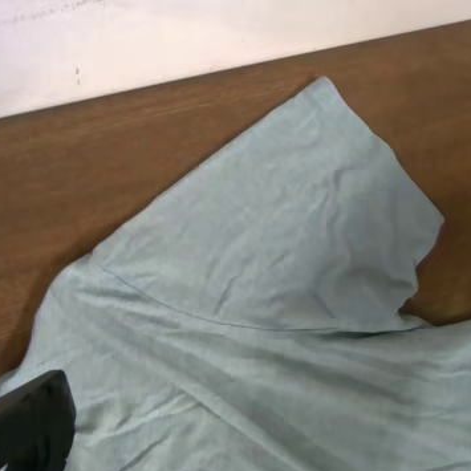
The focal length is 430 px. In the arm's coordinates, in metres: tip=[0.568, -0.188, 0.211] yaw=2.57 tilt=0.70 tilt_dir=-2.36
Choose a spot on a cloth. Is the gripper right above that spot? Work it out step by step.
Cloth: at (232, 342)
Spot straight below the gripper: (225, 355)
Offset right in the image ≈ 0.005 m
Offset up in the image ≈ 0.008 m
Image right, in the arm's axes = (cos(yaw), sin(yaw)) = (cos(2.57), sin(2.57)) = (-0.841, 0.541)
Image up, in the arm's axes = (-sin(yaw), cos(yaw)) = (-0.541, -0.841)
Move = offset right * image right + offset up * image up = 0.005 * (-0.841, 0.541) + 0.008 * (-0.541, -0.841) = (-0.009, -0.004) m
Goal = tip + move = (0.568, -0.188) + (-0.009, -0.004) = (0.559, -0.192) m
Distance to move = sqrt((-0.009)^2 + (-0.004)^2) = 0.010 m
Lined up (within 0.02 m)? 0.010 < 0.02, so yes
